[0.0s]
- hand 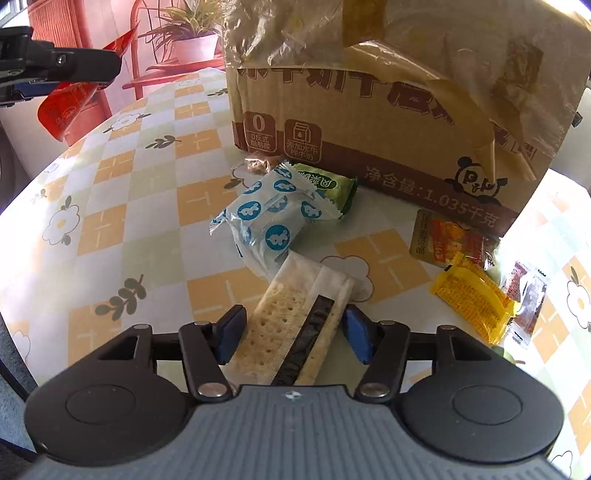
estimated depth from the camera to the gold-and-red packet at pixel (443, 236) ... 20.4 cm
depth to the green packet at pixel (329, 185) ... 22.0 cm
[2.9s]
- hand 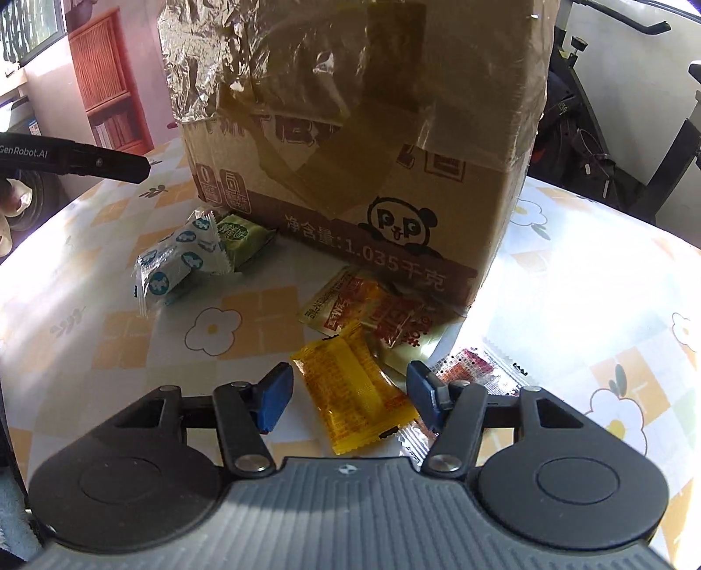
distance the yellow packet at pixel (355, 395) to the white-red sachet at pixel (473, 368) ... 6.5 cm
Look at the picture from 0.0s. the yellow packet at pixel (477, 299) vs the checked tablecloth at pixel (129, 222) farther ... the checked tablecloth
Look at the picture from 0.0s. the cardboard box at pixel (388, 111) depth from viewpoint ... 17.9 cm
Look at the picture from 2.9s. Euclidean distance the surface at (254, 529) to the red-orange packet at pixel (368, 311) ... 15.8 cm
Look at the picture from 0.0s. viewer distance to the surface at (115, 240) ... 20.6 cm
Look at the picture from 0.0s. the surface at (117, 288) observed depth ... 17.7 cm
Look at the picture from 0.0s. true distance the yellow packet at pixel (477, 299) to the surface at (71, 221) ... 37.4 cm
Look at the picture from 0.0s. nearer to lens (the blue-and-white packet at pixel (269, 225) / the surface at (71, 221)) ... the blue-and-white packet at pixel (269, 225)
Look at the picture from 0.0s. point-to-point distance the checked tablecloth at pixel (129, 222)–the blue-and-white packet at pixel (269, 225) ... 14.1 cm
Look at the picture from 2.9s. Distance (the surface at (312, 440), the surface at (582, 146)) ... 79.5 cm
